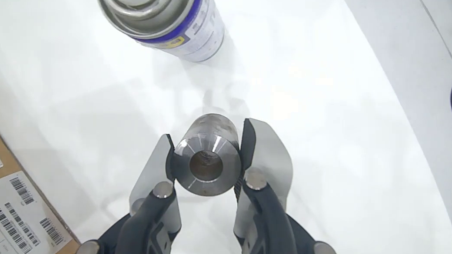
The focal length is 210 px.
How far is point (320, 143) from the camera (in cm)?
18.2
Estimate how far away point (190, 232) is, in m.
0.225
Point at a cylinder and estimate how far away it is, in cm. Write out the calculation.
Position in the image: (207, 160)
Endpoints: (173, 159), (238, 151)
Size in pixels = √((238 - 173)² + (159 - 151)²) = 65 px
Real size ≈ 3.4 cm
Distance from the camera = focal length · real size / size in pixels = 210 · 3.4 / 65 = 11.0 cm
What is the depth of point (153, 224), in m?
0.077
